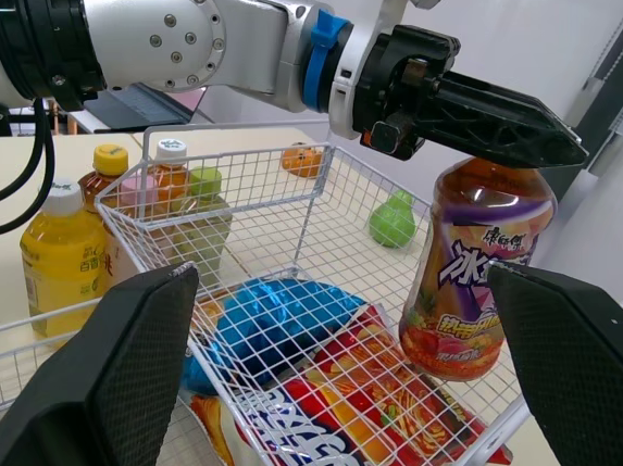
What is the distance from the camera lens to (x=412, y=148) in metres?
0.209

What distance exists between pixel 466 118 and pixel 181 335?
0.508ft

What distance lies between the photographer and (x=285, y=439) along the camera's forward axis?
10.31 inches

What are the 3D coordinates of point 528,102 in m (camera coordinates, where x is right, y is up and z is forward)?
(0.094, 0.056, 0.181)

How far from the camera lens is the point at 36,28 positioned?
0.190 m

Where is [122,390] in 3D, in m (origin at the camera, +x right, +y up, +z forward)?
(-0.028, -0.023, 0.062)

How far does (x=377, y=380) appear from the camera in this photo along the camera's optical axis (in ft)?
1.038

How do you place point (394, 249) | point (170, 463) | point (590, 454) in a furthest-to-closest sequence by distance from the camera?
point (394, 249), point (170, 463), point (590, 454)

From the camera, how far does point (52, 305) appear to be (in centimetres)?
33.2

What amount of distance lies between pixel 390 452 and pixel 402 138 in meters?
0.199

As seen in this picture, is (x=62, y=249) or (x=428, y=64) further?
(x=62, y=249)

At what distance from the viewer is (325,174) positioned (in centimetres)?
39.0

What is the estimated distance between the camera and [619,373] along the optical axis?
0.060 metres

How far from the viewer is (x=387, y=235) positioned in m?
0.596

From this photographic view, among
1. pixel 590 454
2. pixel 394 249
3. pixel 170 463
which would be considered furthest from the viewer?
pixel 394 249

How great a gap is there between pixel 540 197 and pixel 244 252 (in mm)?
382

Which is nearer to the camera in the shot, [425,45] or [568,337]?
[568,337]

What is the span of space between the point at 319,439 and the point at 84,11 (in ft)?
0.873

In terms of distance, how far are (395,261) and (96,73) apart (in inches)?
18.14

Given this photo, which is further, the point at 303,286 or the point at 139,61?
the point at 303,286

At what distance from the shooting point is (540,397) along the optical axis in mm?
80

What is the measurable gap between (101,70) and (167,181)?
0.544 feet

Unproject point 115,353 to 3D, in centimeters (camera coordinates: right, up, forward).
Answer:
(-2.8, -1.8, 6.1)
